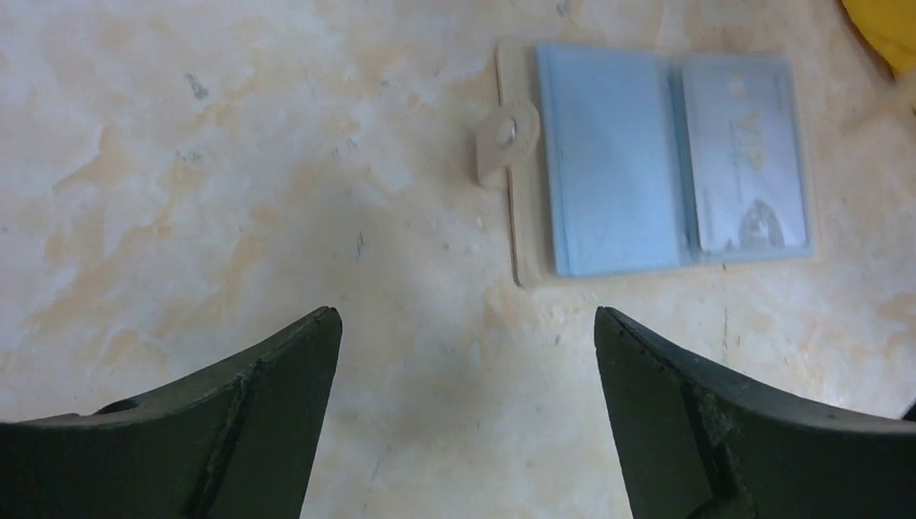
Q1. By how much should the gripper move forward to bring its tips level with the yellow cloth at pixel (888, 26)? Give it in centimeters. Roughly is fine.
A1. 16 cm

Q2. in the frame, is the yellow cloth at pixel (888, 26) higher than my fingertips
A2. yes

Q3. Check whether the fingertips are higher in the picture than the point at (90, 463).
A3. yes

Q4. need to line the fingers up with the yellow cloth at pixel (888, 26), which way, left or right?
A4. right

